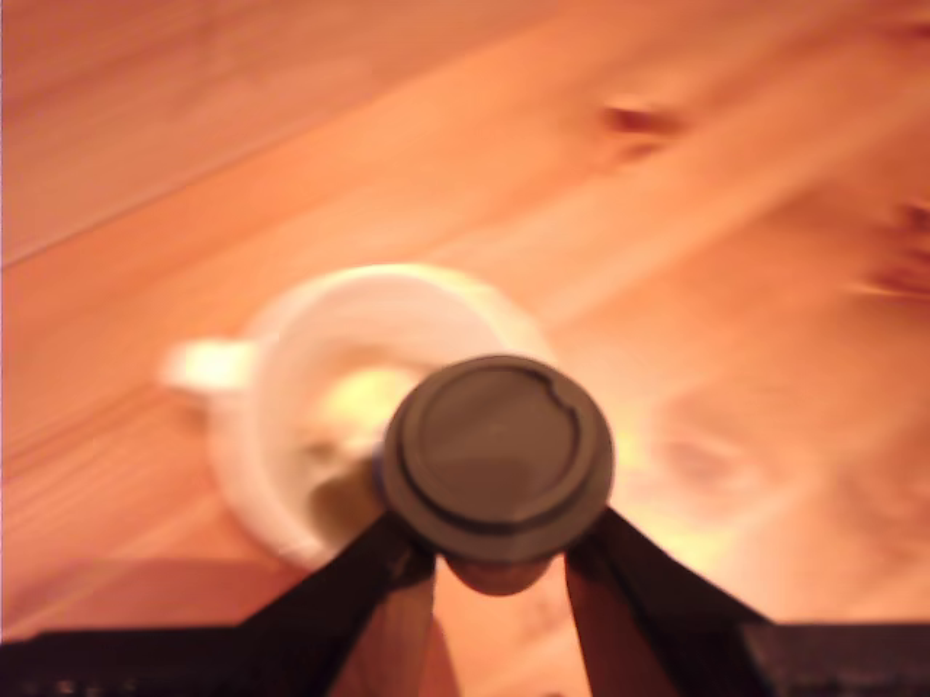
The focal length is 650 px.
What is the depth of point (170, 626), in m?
0.220
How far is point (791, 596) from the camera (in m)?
0.227
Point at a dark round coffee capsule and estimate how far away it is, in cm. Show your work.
Pixel: (499, 453)
Edges: (417, 386), (581, 534)
Apparent size = sqrt((581 - 417)^2 + (534 - 386)^2) = 221 px
Physical size: about 3.0 cm
Depth = focal length * physical size / apparent size = 650 * 3.0 / 221 = 8.8 cm
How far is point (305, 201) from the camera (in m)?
0.273
